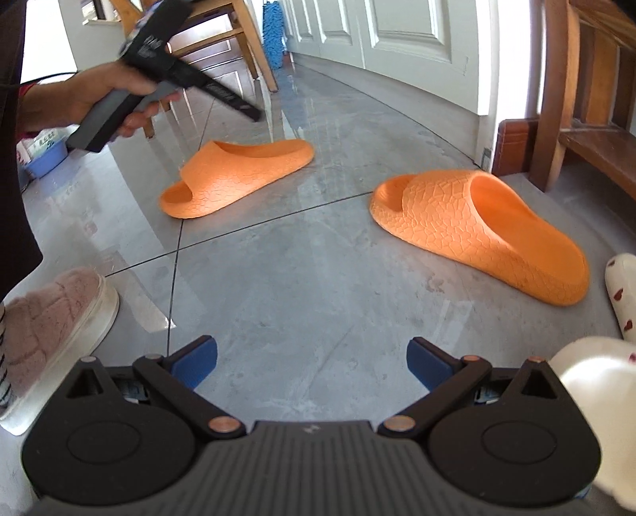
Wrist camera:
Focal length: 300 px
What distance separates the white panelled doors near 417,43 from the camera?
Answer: 34.6 cm
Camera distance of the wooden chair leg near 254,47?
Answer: 72.1 cm
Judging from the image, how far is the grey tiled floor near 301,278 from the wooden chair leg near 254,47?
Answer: 85.9 cm
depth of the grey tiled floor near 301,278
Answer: 27.5 cm
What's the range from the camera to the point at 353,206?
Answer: 34.0 cm
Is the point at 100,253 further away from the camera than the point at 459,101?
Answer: Yes
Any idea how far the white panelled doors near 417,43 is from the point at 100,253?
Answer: 60.5 cm
